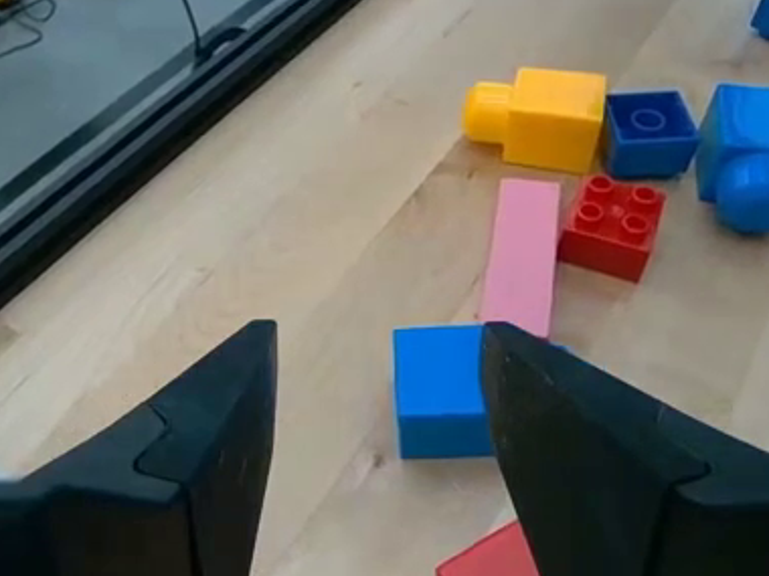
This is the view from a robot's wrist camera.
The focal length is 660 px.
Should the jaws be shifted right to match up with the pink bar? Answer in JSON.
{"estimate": true}

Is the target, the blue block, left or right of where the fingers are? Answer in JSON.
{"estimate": "right"}

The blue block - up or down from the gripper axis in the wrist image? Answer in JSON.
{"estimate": "down"}

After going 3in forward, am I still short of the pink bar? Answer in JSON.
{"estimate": true}

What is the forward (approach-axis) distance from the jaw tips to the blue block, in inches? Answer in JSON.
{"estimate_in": 2.8}

